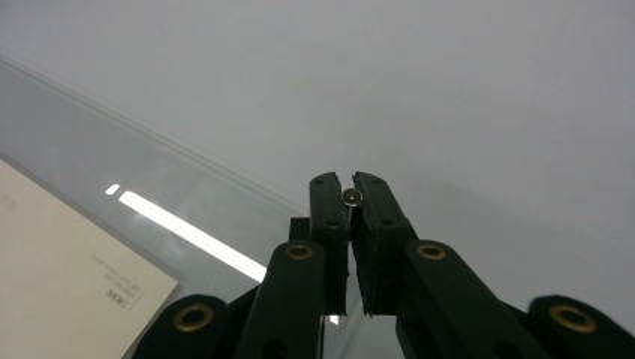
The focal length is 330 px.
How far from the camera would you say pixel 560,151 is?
166 mm or so.
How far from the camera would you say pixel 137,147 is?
172 mm or so.
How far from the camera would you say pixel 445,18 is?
211 mm or so.
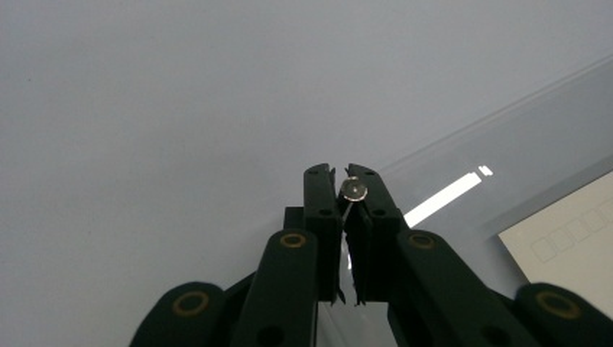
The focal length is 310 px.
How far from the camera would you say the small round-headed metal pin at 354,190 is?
89 mm or so.
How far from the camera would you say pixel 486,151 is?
157 mm or so.
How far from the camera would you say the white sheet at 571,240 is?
149 mm or so.
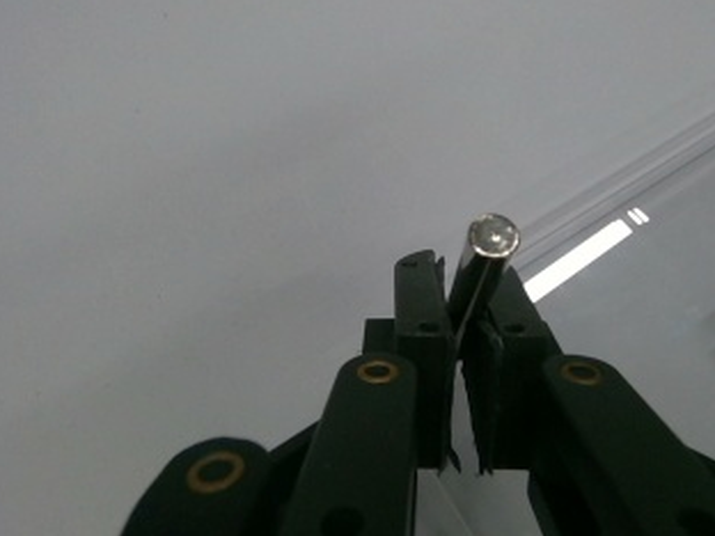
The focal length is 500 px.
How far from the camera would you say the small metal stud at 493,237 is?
73 mm or so.
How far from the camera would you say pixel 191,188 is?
158 mm or so.
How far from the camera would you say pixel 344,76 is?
175 mm or so.
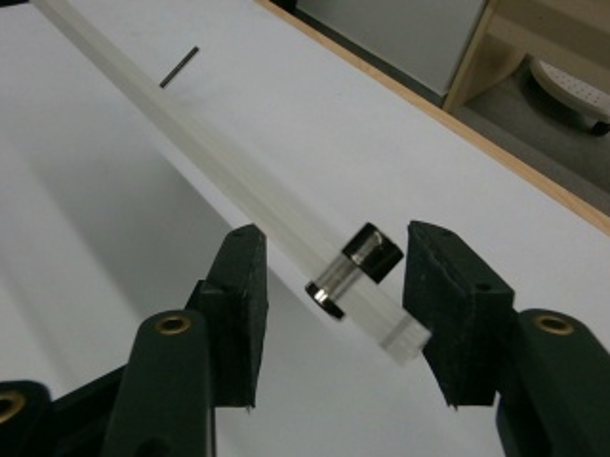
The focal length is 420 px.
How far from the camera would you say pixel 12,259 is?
271 mm or so.
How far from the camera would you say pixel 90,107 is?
381 mm or so.
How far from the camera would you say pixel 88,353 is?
240 mm or so.
